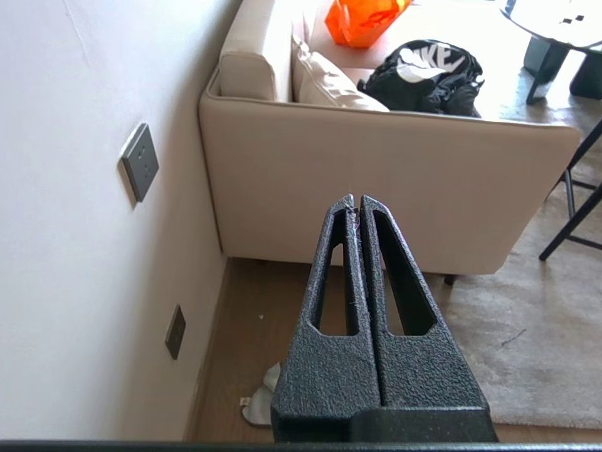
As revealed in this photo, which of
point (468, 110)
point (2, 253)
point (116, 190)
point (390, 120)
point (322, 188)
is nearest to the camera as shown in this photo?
point (2, 253)

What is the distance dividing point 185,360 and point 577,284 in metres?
1.326

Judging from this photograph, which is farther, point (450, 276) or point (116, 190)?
point (450, 276)

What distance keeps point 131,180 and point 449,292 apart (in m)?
1.106

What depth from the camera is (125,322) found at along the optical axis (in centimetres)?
60.5

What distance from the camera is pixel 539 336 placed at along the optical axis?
1.255m

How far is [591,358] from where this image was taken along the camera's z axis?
1.211 metres

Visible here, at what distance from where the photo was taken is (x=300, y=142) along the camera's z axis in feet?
3.012

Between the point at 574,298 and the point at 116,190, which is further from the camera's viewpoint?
the point at 574,298

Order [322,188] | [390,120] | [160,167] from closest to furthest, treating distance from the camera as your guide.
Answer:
[160,167], [390,120], [322,188]

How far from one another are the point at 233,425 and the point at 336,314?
0.435 meters

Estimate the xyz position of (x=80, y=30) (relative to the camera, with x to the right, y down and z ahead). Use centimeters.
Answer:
(-23.2, -20.6, 44.3)

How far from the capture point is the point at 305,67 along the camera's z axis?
1.094m

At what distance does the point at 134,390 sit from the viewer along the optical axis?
653 millimetres

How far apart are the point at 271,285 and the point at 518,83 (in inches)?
80.99

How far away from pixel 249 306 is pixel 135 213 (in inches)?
29.57

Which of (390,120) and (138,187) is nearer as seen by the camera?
(138,187)

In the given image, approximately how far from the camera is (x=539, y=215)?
5.320 ft

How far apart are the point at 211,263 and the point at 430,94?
32.34 inches

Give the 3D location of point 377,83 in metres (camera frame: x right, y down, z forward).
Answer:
(0.234, -0.440, 1.260)

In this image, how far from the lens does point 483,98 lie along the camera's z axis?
88.37 inches

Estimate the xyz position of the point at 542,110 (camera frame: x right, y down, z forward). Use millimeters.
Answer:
(1350, -644, 2227)

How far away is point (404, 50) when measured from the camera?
4.460 feet
